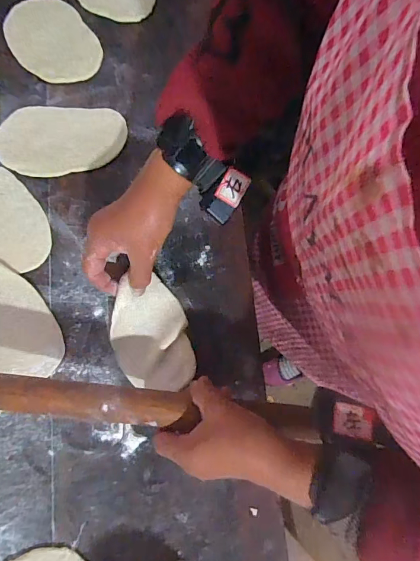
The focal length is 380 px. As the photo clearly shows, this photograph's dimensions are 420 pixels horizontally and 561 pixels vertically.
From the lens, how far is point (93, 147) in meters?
0.461

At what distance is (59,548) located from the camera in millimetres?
357

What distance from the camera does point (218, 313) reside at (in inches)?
16.35

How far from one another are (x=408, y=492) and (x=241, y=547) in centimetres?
20.2

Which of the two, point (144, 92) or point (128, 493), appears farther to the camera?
point (144, 92)

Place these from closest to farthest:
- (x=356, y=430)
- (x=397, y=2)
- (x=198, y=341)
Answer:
(x=397, y=2) < (x=356, y=430) < (x=198, y=341)

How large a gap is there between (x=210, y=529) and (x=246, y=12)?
444 mm

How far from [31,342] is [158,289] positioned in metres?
0.147

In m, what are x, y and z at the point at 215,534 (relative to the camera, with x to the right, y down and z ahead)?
(0.006, 0.252, 0.368)

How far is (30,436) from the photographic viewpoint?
1.247 feet

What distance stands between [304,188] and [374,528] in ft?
0.737

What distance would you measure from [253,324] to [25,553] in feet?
1.044

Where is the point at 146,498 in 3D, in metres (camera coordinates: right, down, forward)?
(-0.064, 0.219, 0.371)

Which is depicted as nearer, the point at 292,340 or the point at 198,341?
the point at 198,341

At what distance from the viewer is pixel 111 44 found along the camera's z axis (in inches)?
19.76

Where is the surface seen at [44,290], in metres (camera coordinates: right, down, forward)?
(-0.182, 0.012, 0.415)

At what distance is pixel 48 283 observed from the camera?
417 mm

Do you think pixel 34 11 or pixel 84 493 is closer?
pixel 84 493

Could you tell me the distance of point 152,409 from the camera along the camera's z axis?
1.081 feet

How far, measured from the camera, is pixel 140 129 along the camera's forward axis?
0.469m

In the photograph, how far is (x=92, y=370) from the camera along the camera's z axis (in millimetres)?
398

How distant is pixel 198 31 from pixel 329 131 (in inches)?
18.31

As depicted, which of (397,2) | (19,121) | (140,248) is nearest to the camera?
(397,2)
